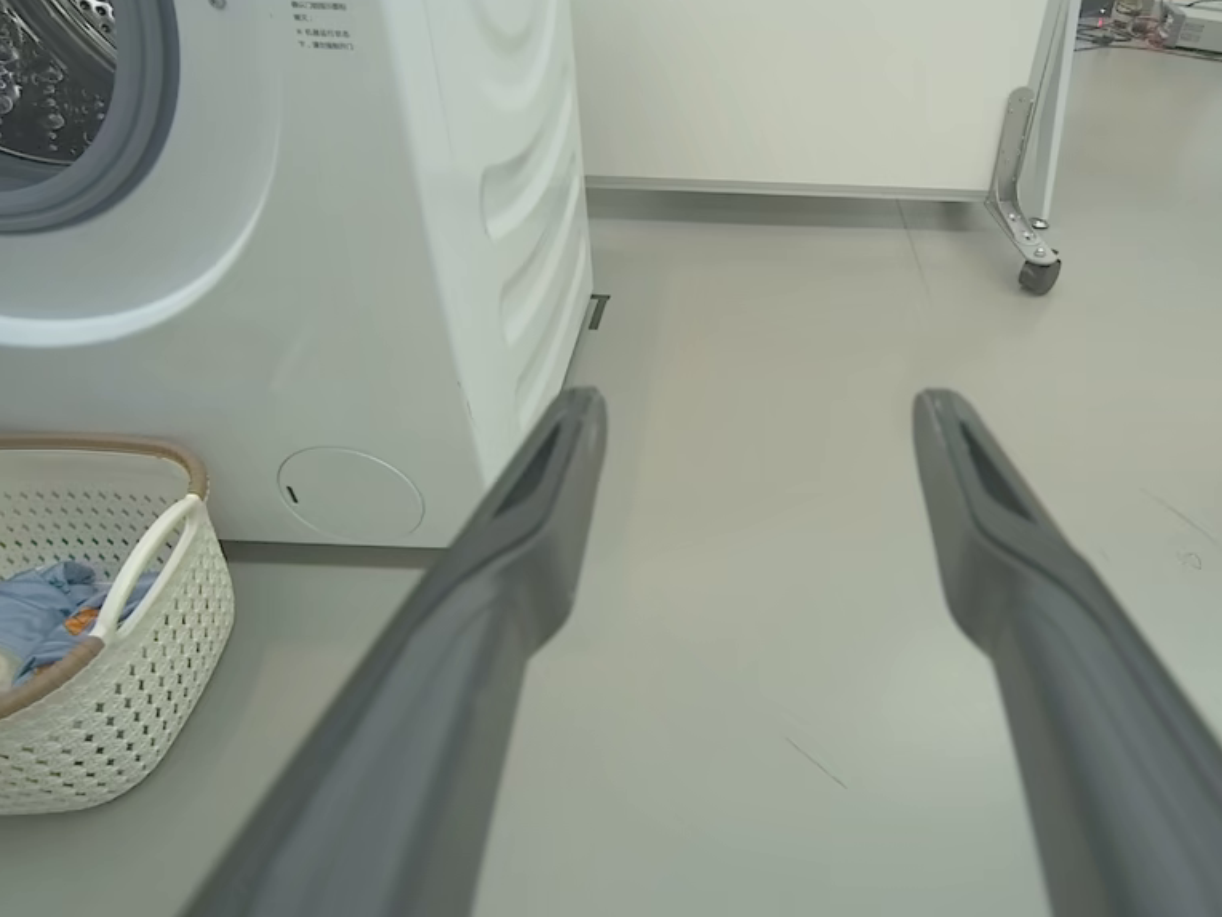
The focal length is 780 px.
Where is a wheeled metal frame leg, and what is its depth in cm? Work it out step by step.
Pixel: (1043, 263)
Edges: (1006, 110), (1033, 293)
Apparent span = sqrt((1033 - 1006)**2 + (293 - 110)**2) = 185 px
Physical span ~ 26.8 cm
Depth = focal length * physical span / apparent span = 780 * 26.8 / 185 = 113.0 cm
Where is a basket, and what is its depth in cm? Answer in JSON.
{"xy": [5, 503], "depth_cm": 58.8}
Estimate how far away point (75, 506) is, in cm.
59.5
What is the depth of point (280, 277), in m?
0.498
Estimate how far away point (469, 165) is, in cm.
54.3
